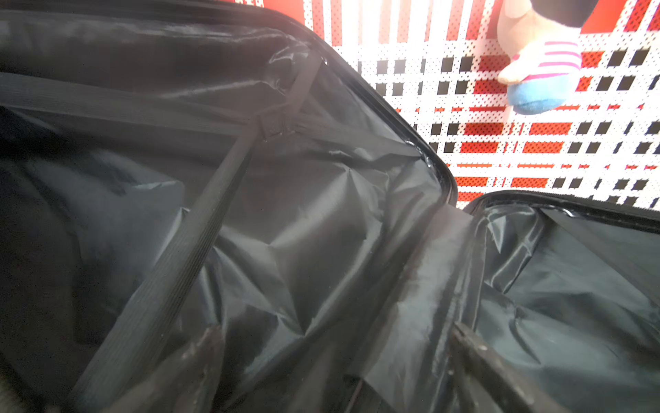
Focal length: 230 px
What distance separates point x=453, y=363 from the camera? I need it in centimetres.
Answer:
8.8 centimetres
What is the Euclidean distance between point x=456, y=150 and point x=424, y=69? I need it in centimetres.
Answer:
15.9 centimetres
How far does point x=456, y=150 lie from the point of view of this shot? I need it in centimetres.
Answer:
45.5 centimetres
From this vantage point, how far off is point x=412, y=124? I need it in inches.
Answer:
17.2 inches
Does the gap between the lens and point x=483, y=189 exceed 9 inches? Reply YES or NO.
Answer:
YES
